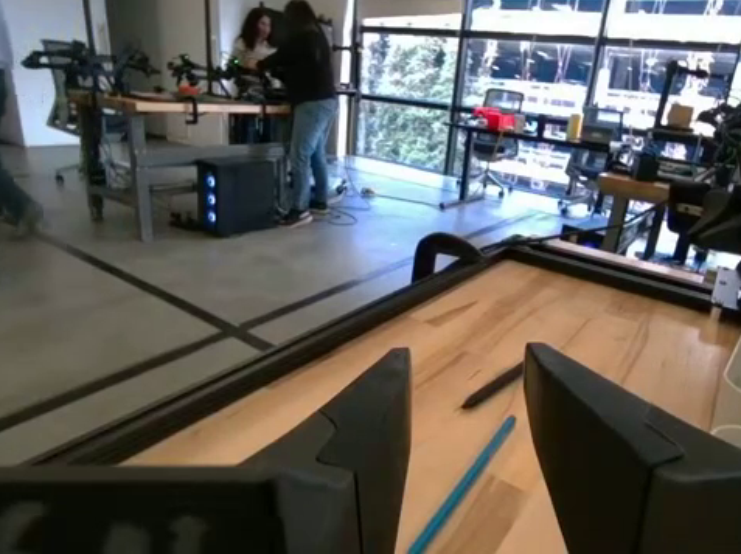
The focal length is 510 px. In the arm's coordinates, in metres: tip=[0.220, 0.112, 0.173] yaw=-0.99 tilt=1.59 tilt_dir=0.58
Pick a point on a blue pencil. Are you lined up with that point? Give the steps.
Blue pencil: pixel (465, 484)
Spot straight below the gripper: below the picture
Error right in the picture: about 0.041 m
Error up in the picture: about 0.176 m
Picture right, in the arm's axes = (cos(yaw), sin(yaw)) = (cos(-0.99), sin(-0.99)) = (0.549, -0.836)
Picture up, in the arm's axes = (-sin(yaw), cos(yaw)) = (0.836, 0.549)
Move = error right * picture right + error up * picture up = 0.041 * (0.549, -0.836) + 0.176 * (0.836, 0.549) = (0.170, 0.062) m
Goal = tip + move = (0.220, 0.112) + (0.170, 0.062) = (0.390, 0.174) m
Distance to move = sqrt(0.170^2 + 0.062^2) = 0.181 m
Lined up (within 0.02 m)? 0.181 >= 0.02, so no
